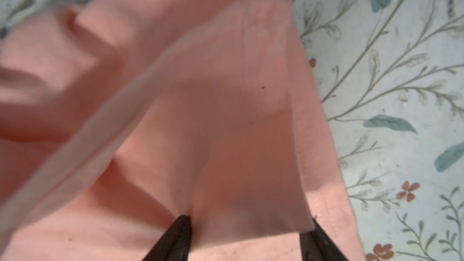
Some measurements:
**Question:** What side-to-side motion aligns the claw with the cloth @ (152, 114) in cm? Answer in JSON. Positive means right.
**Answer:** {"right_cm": -4.5}

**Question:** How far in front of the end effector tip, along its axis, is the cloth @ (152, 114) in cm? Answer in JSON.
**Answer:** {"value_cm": 2.3}

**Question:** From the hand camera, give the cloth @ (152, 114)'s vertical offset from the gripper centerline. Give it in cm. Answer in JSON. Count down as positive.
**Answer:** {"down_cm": -4.5}

